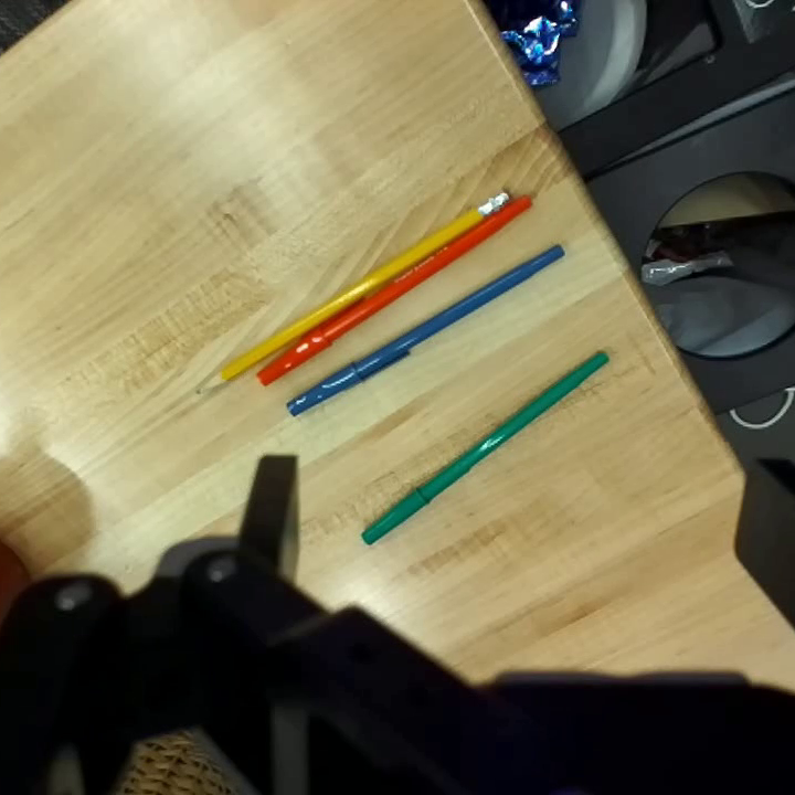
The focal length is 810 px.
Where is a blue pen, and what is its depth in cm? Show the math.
Pixel: (389, 354)
Edge pixels: (290, 411), (564, 251)
Size in pixels = sqrt((564 - 290)^2 + (411 - 251)^2) = 317 px
Physical size ≈ 15.1 cm
Depth = focal length * physical size / size in pixels = 810 * 15.1 / 317 = 38.6 cm
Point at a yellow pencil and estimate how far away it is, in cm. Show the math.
Pixel: (463, 224)
Edge pixels: (198, 392), (507, 196)
Size in pixels = sqrt((507 - 198)^2 + (392 - 196)^2) = 366 px
Physical size ≈ 17.7 cm
Depth = focal length * physical size / size in pixels = 810 * 17.7 / 366 = 39.2 cm
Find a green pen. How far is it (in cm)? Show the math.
Pixel: (541, 404)
Edge pixels: (363, 540), (607, 355)
Size in pixels = sqrt((607 - 363)^2 + (540 - 355)^2) = 306 px
Physical size ≈ 15.4 cm
Depth = focal length * physical size / size in pixels = 810 * 15.4 / 306 = 40.8 cm
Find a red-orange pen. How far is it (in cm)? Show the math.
Pixel: (335, 327)
Edge pixels: (259, 379), (531, 198)
Size in pixels = sqrt((531 - 259)^2 + (379 - 198)^2) = 327 px
Physical size ≈ 15.4 cm
Depth = focal length * physical size / size in pixels = 810 * 15.4 / 327 = 38.1 cm
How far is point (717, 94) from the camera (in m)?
0.822
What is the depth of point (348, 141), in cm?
36.5
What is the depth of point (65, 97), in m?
0.359
